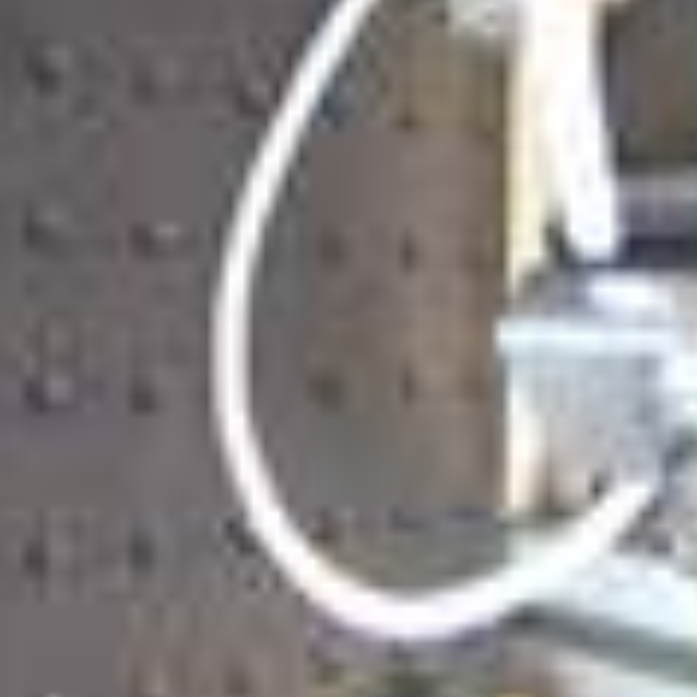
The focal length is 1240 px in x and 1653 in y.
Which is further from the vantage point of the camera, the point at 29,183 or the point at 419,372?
the point at 419,372

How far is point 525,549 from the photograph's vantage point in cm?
34.5

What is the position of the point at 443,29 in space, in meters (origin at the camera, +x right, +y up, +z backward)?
(0.025, 0.063, -0.320)

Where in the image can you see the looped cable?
(230, 336)

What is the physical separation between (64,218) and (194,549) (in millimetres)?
64

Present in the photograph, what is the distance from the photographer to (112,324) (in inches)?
10.24

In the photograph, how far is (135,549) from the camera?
0.268 metres

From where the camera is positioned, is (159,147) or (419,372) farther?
(419,372)

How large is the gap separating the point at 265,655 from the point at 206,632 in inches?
0.70

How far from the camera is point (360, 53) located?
0.301m

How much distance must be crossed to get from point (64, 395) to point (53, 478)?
13 mm

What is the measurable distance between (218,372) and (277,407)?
1.8 centimetres

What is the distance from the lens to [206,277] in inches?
10.84

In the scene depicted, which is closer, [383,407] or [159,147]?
[159,147]

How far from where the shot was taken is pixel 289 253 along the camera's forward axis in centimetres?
29.0

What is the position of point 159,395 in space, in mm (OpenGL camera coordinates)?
(-41, -8, -268)

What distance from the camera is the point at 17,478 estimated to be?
246 millimetres

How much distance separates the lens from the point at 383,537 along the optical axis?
0.313 meters
